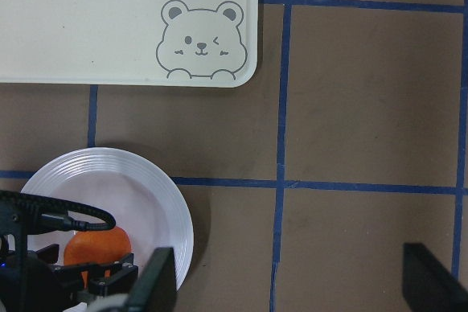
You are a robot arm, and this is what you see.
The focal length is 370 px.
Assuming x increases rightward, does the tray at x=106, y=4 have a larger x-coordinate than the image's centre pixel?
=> No
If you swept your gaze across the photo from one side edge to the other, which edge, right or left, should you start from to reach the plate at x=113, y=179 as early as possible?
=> Left
